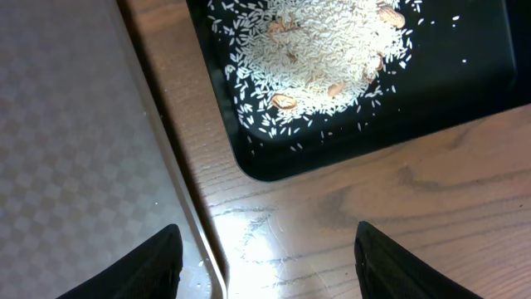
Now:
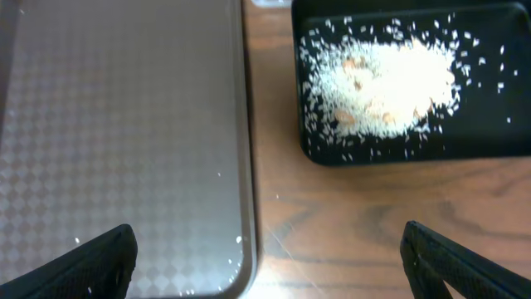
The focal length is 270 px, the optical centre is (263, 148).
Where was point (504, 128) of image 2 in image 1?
[459, 70]
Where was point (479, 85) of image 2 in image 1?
[433, 22]
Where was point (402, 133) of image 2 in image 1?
[353, 103]
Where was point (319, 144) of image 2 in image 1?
[262, 140]
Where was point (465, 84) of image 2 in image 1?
[417, 24]
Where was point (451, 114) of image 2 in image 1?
[404, 67]
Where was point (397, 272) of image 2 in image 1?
hidden
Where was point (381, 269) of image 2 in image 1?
[349, 249]
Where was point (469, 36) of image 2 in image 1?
out of view
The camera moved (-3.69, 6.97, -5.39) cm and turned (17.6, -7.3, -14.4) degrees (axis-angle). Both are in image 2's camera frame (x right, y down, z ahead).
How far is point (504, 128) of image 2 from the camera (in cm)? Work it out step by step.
Same point in image 1: (459, 70)
Lens distortion: small
Corrected for the turn = (459, 70) rotated by (-17.6, 7.3, 14.4) degrees = (518, 211)
Disparity in y = 211 − 128 = 83 px
Pixels from centre = 211 − 148 = 63 px
Depth = (focal length × move down − pixels from centre × move ahead) ÷ disparity = (270 × 6.97 − 63 × (-5.39)) ÷ 83 = (1881.9 − (-339.57)) ÷ 83 = 2221.47 ÷ 83 = 26.8 cm
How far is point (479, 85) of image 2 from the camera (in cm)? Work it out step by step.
Same point in image 1: (433, 22)
Lens distortion: small
Corrected for the turn = (433, 22) rotated by (-17.6, 7.3, 14.4) degrees = (488, 155)
Disparity in y = 155 − 85 = 70 px
Pixels from centre = 155 − 148 = 7 px
Depth = (focal length × move down − pixels from centre × move ahead) ÷ disparity = (270 × 6.97 − 7 × (-5.39)) ÷ 70 = (1881.9 − (-37.73)) ÷ 70 = 1919.63 ÷ 70 = 27.4 cm
